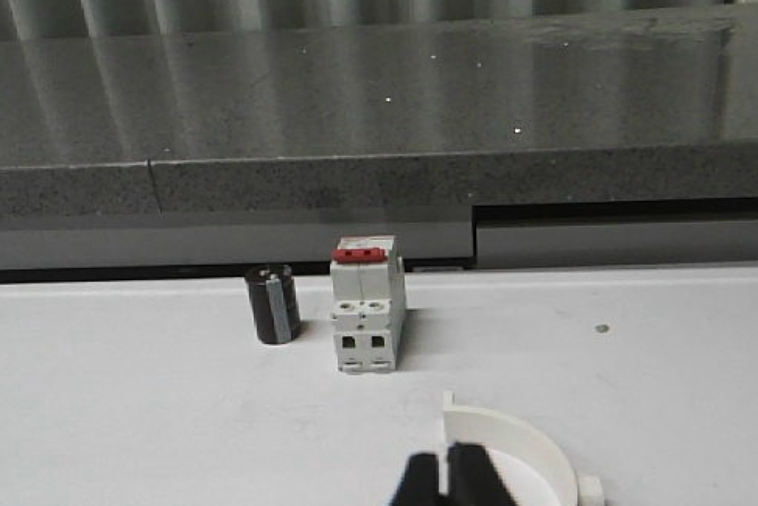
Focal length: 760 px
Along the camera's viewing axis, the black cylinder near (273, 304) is 493mm out.
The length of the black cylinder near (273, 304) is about 53mm.
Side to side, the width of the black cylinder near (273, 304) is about 30mm.
